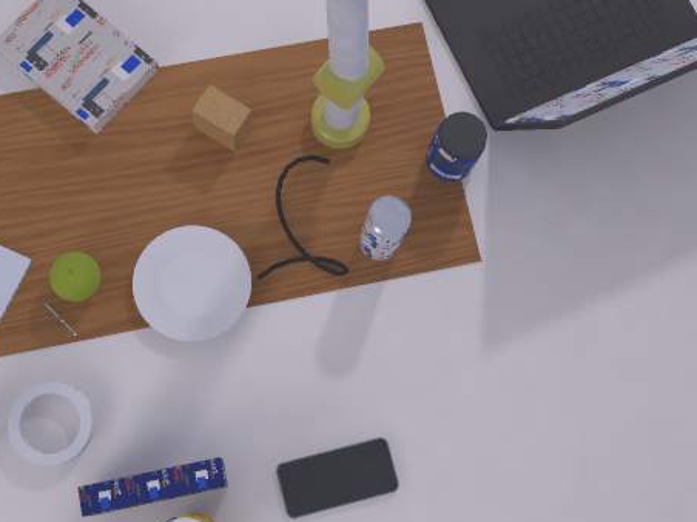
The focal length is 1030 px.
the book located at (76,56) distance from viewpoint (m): 1.39
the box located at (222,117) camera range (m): 1.34
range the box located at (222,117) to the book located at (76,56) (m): 0.23
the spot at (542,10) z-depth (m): 1.47
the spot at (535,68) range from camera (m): 1.45
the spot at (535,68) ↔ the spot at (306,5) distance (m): 0.34
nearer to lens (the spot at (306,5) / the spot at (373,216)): spot at (373,216)
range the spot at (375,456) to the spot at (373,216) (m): 0.31
